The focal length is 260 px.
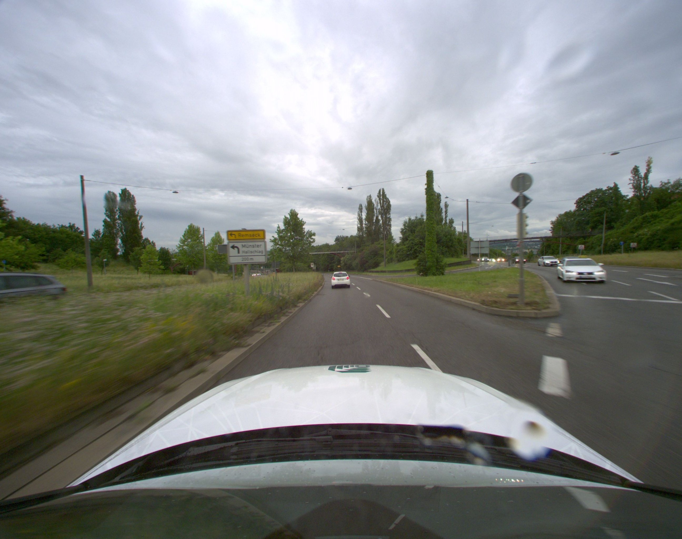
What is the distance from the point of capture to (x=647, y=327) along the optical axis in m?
5.81

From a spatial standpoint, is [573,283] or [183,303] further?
[573,283]

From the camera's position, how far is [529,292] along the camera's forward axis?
11.0 m

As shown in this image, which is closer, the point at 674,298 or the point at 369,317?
the point at 369,317

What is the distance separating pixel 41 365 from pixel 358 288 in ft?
63.8

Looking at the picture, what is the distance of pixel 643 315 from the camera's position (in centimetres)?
679

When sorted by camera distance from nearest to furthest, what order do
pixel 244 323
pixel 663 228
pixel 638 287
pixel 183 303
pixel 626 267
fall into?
1. pixel 244 323
2. pixel 183 303
3. pixel 638 287
4. pixel 626 267
5. pixel 663 228

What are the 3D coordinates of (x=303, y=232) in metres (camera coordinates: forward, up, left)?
(39.54, 5.40, 6.59)

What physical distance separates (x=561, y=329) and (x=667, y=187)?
342 ft

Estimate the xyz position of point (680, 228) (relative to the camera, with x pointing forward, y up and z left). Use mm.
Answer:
(45161, 6932, -59284)

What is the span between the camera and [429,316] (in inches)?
319

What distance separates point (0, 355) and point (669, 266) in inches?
1465

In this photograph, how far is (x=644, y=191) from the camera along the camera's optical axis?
6711cm

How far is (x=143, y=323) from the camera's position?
4.25 metres

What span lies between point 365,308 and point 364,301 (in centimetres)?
211

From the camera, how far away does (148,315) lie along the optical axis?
454cm

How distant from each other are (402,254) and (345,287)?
107ft

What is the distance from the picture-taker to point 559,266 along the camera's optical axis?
59.1 ft

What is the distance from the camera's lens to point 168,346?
146 inches

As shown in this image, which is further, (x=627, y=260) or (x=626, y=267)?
(x=627, y=260)

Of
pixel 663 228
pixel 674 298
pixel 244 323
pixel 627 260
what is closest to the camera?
pixel 244 323

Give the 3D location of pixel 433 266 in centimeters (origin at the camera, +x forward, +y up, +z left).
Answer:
(2868, 13, -982)

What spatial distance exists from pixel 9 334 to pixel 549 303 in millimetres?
12172
